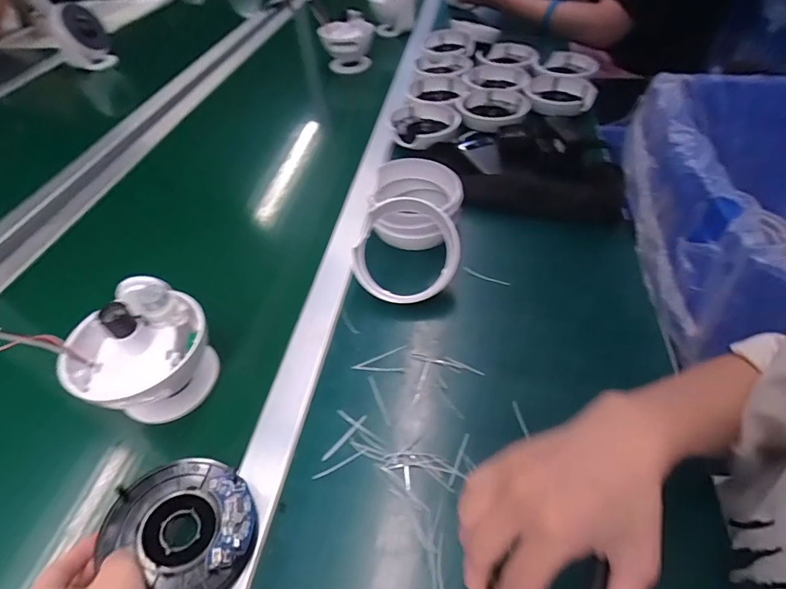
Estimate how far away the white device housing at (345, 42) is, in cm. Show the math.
Edges: (348, 9), (347, 74)
Physical span ≈ 14.4 cm
Apparent span = √((348 - 347)² + (74 - 9)²) = 65 px
Focal length ≈ 420 px
Distance from the camera = focal length · physical span / apparent span = 420 · 14.4 / 65 = 93.0 cm
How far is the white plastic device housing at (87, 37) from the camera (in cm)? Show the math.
Edges: (66, 3), (98, 71)
Physical span ≈ 18.5 cm
Apparent span = √((98 - 66)² + (71 - 3)²) = 75 px
Distance from the camera = focal length · physical span / apparent span = 420 · 18.5 / 75 = 103.6 cm
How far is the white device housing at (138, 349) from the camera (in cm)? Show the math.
Edges: (56, 361), (219, 361)
Physical span ≈ 15.0 cm
Apparent span = 219 - 56 = 163 px
Distance from the camera = focal length · physical span / apparent span = 420 · 15.0 / 163 = 38.7 cm
